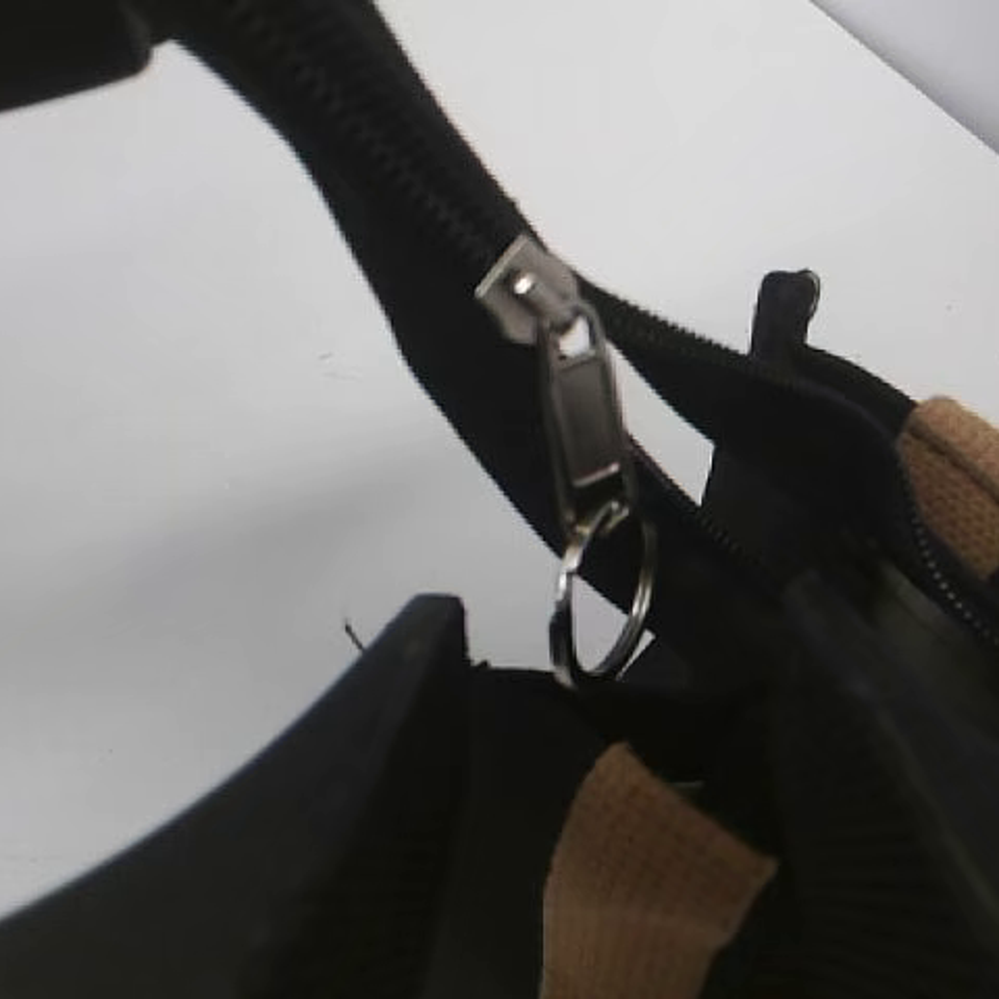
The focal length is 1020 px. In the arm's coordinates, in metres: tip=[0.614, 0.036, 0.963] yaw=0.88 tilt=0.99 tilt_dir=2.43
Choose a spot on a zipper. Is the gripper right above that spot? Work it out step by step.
Zipper: at (581, 415)
Going straight down, the gripper lands at: (616, 740)
Gap right in the picture ~ -0.005 m
Gap up in the picture ~ 0.026 m
Picture right, in the arm's axes = (cos(yaw), sin(yaw)) = (cos(0.88), sin(0.88)) = (0.637, 0.771)
Picture up, in the arm's axes = (-sin(yaw), cos(yaw)) = (-0.771, 0.637)
Move = gap right * picture right + gap up * picture up = -0.005 * (0.637, 0.771) + 0.026 * (-0.771, 0.637) = (-0.023, 0.013) m
Goal = tip + move = (0.614, 0.036) + (-0.023, 0.013) = (0.591, 0.049) m
Length of the move = sqrt((-0.023)**2 + 0.013**2) = 0.026 m
Lined up (within 0.02 m)? 0.026 >= 0.02, so no
